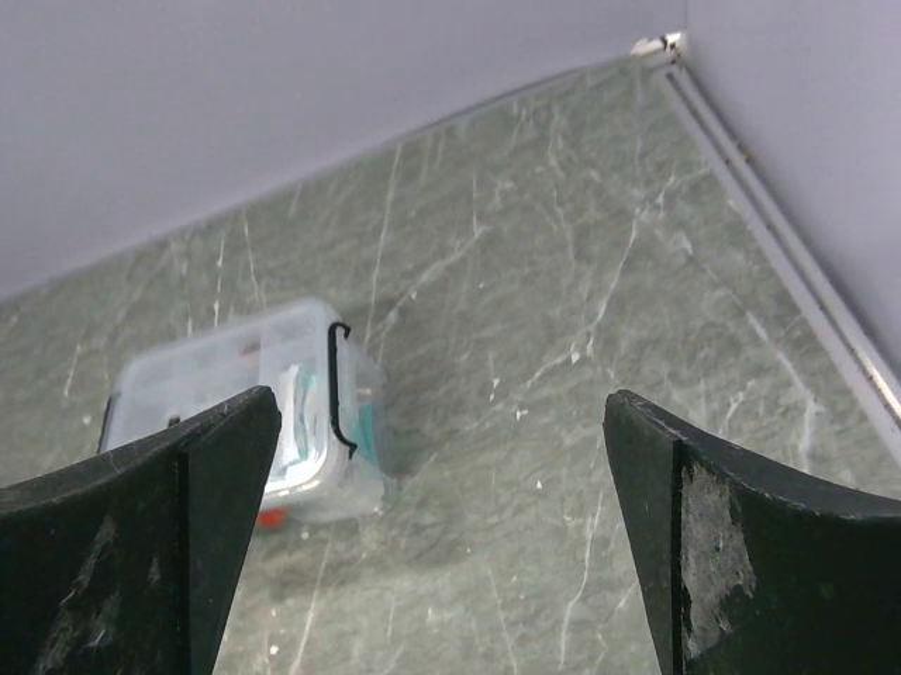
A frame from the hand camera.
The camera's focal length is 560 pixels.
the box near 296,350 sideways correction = left by 5.3 in
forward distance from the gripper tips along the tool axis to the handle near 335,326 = 8.3 in
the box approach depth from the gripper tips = 7.8 in
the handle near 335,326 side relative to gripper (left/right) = left
